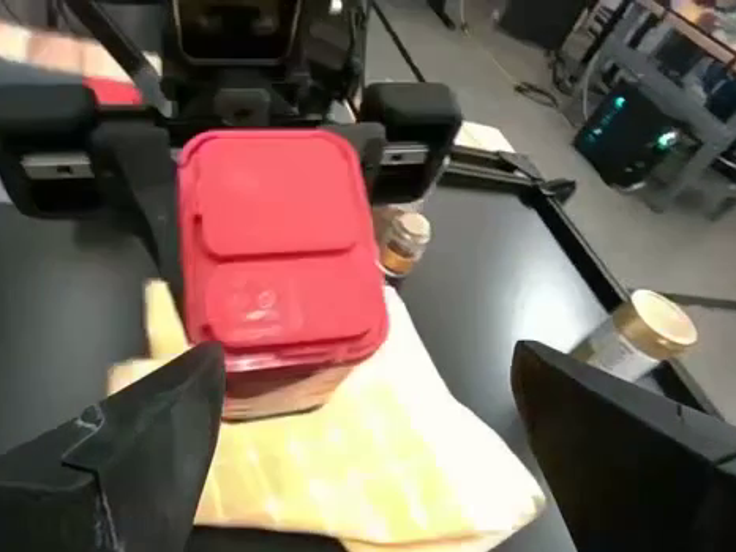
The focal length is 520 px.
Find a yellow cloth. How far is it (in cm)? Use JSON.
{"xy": [383, 472], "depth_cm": 34.5}
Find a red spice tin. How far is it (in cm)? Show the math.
Pixel: (283, 281)
Edge pixels: (275, 130), (289, 366)
Apparent span = sqrt((289 - 275)^2 + (366 - 130)^2) = 236 px
Actual span: about 6.4 cm
Distance = focal length * actual span / apparent span = 520 * 6.4 / 236 = 14.1 cm
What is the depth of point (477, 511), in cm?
33.5
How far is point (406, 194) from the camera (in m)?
0.252
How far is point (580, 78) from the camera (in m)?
3.669
